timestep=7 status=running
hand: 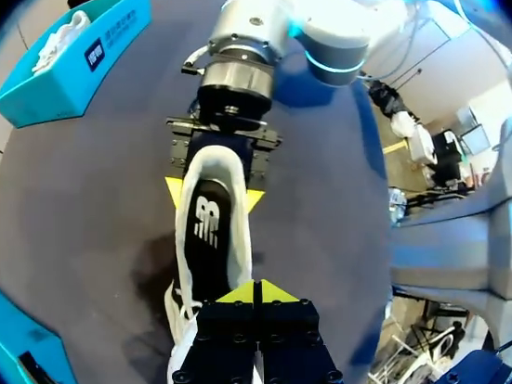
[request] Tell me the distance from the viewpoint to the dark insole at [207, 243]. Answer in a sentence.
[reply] Seen from the camera, the dark insole at [207, 243] lies at a depth of 21.9 cm.
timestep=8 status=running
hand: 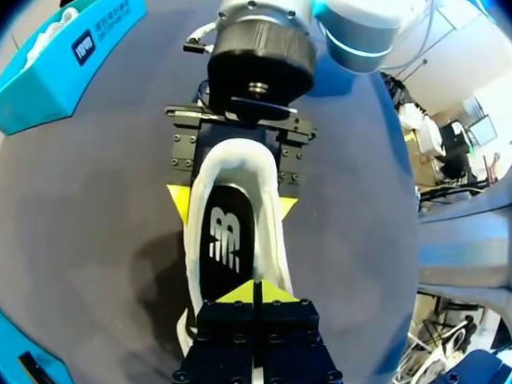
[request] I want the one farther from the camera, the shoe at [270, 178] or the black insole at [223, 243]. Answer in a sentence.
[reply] Of the pair the shoe at [270, 178] and the black insole at [223, 243], the one farther out is the black insole.
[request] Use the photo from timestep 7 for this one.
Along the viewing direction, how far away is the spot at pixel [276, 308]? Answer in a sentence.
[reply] The z-distance from the camera to the spot at pixel [276, 308] is 7.7 cm.
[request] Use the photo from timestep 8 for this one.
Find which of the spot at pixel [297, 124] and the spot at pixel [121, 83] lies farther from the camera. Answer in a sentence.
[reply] Between the spot at pixel [297, 124] and the spot at pixel [121, 83], the greater distance from the camera belongs to the spot at pixel [121, 83].
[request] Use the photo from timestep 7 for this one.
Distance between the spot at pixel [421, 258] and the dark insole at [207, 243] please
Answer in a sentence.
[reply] The distance from the spot at pixel [421, 258] to the dark insole at [207, 243] is 65.7 cm.
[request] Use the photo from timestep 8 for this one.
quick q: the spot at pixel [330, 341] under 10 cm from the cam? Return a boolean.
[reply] false
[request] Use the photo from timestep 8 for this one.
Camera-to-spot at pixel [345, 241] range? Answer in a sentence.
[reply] The spot at pixel [345, 241] sits 24.0 cm from the camera.
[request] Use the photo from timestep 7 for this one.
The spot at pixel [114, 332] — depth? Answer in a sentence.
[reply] The image puts the spot at pixel [114, 332] at a depth of 17.6 cm.
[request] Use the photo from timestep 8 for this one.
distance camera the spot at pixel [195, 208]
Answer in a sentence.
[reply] The spot at pixel [195, 208] lies at roughly 12.8 cm from the camera.
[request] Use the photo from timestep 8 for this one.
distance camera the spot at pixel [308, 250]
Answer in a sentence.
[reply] From the lens, the spot at pixel [308, 250] is about 22.5 cm away.
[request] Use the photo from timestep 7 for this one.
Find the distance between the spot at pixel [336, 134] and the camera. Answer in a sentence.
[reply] In camera coordinates, the spot at pixel [336, 134] has a depth of 36.1 cm.
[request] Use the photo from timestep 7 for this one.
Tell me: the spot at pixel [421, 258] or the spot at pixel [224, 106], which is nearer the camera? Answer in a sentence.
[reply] Of the spot at pixel [421, 258] and the spot at pixel [224, 106], the shallower in depth is the spot at pixel [224, 106].
